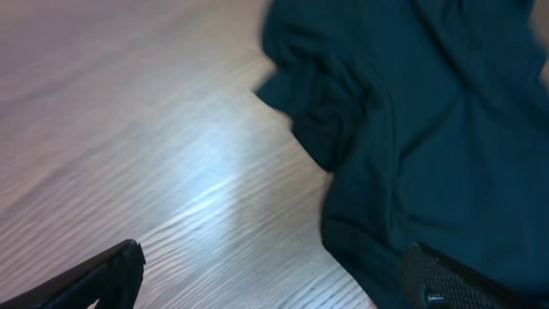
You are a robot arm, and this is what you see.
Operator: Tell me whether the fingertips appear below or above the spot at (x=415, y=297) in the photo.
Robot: above
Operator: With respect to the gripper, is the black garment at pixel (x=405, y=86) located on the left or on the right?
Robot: right
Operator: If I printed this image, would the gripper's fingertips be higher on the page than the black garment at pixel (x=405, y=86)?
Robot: nope
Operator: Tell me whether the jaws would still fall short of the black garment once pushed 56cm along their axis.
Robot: nope
